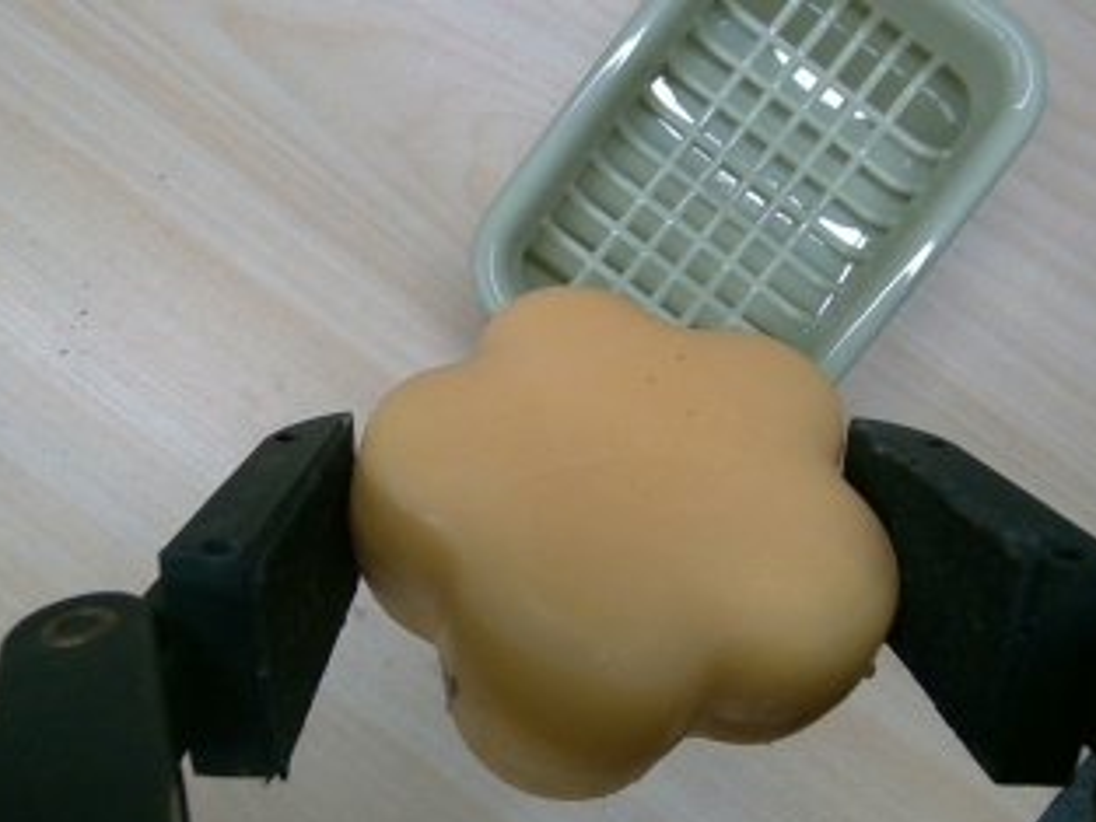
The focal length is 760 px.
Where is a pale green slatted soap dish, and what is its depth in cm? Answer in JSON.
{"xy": [782, 141], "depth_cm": 18.8}
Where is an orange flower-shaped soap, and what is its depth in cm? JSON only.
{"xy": [621, 540], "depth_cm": 7.2}
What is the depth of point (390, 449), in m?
0.08
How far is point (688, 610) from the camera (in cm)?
7.1
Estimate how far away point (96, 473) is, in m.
0.21
